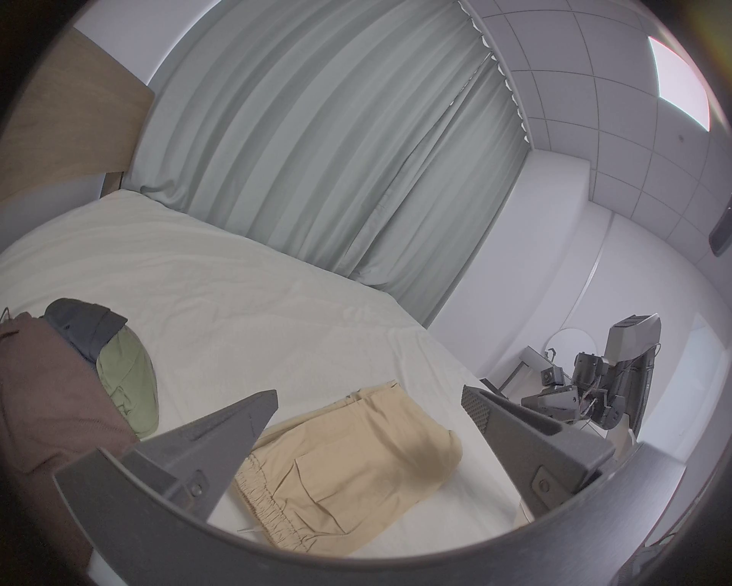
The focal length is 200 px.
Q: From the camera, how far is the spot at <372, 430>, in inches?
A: About 13.4 in.
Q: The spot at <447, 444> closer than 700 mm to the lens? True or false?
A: True
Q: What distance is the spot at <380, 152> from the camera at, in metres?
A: Depth: 1.076 m.
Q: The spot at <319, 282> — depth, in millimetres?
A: The depth is 1018 mm.
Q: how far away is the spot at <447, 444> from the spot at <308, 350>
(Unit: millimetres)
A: Looks like 415 mm.
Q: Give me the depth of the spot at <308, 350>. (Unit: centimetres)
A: The depth is 48.2 cm.
